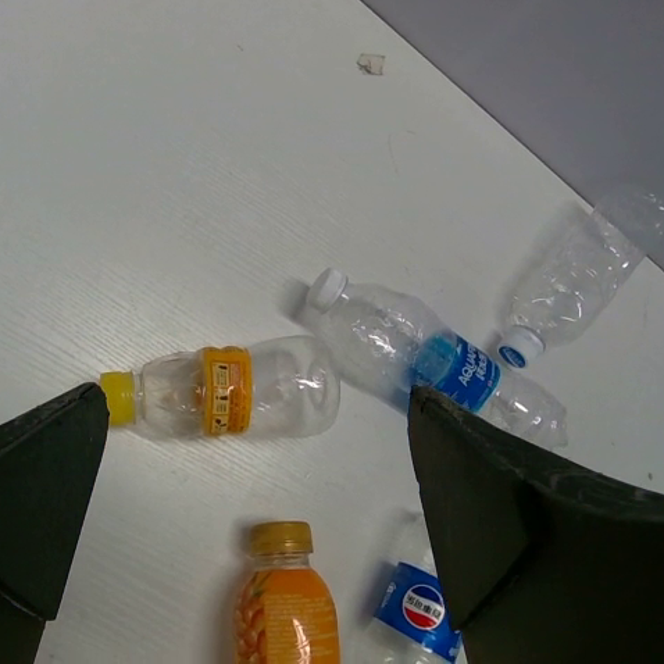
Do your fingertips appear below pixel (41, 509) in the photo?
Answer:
No
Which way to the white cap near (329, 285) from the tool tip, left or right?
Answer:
Right
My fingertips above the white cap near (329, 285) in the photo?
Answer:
No
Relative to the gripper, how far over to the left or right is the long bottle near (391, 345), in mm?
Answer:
86 millimetres right
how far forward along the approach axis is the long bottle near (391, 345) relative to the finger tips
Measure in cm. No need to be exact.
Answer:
Approx. 16 centimetres
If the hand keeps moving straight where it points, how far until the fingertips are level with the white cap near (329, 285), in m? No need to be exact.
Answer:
Approx. 0.18 metres
